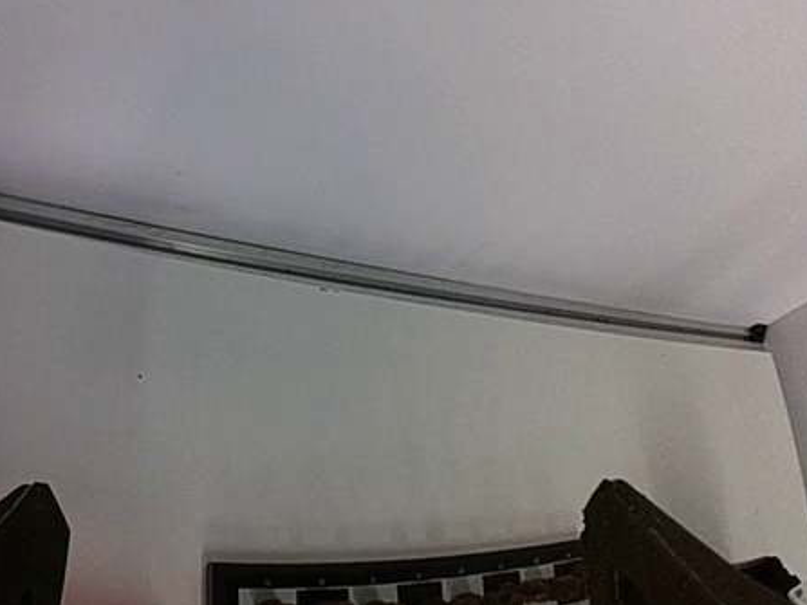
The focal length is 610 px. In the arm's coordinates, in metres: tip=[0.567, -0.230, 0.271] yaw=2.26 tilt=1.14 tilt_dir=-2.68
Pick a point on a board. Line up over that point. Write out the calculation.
Board: pixel (408, 584)
Where the gripper would land: (117, 573)
Offset right in the picture ≈ 0.167 m
Offset up in the picture ≈ 0.002 m
Picture right, in the arm's axes = (cos(yaw), sin(yaw)) = (cos(2.26), sin(2.26)) = (-0.636, 0.772)
Picture up, in the arm's axes = (-sin(yaw), cos(yaw)) = (-0.772, -0.636)
Move = offset right * picture right + offset up * picture up = 0.167 * (-0.636, 0.772) + 0.002 * (-0.772, -0.636) = (-0.108, 0.128) m
New position = tip + move = (0.567, -0.230) + (-0.108, 0.128) = (0.459, -0.102) m
Length of the move = sqrt((-0.108)^2 + 0.128^2) = 0.167 m
Already lined up (within 0.02 m)? 0.167 >= 0.02, so no
